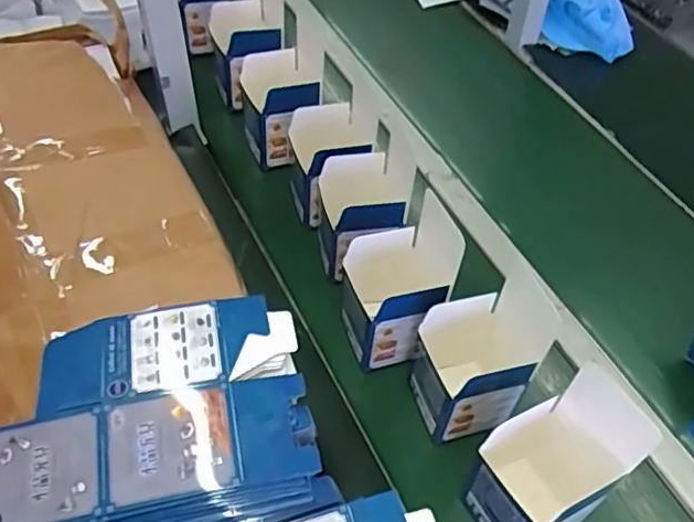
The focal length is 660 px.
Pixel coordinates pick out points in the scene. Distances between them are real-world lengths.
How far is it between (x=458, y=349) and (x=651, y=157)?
21.92 inches

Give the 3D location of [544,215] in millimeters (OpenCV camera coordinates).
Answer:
(303, -69, 996)

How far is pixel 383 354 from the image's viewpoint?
0.68m

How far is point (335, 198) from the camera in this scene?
77.5 cm

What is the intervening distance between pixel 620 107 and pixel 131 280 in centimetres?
81.9

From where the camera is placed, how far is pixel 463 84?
43.71 inches

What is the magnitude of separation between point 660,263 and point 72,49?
783 millimetres

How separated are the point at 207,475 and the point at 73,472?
0.301 ft

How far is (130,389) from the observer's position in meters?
0.49

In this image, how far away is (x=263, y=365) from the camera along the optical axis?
0.51 m

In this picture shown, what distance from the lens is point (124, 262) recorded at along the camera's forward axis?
0.65 m

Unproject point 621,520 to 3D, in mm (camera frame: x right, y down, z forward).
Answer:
(267, 252, 616)

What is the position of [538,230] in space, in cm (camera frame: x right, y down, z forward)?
(29.4, -4.7, 99.3)

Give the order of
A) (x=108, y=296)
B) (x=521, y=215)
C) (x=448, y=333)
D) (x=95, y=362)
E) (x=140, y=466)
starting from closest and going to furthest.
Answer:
(x=140, y=466)
(x=95, y=362)
(x=108, y=296)
(x=448, y=333)
(x=521, y=215)

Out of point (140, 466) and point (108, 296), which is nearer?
point (140, 466)

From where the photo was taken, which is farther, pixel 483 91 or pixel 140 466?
pixel 483 91

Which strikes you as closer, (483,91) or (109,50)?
(109,50)

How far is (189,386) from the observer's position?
49.4 cm

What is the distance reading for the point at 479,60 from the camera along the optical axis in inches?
43.37

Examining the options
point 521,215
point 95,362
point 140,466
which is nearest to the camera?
point 140,466

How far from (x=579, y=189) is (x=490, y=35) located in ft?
1.06

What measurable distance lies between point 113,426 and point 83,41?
56.8 centimetres

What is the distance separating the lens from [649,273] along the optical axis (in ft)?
2.73
